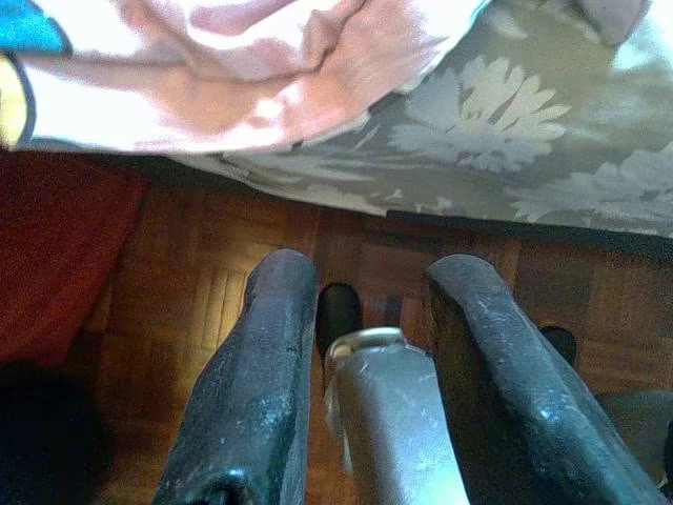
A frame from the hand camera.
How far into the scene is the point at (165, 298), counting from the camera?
Approximately 66.7 centimeters
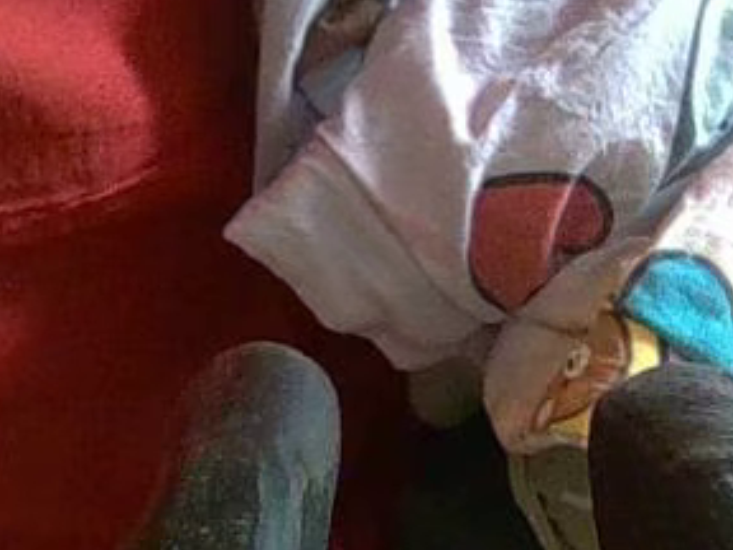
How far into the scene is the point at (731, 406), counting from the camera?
Approximately 8.7 centimeters
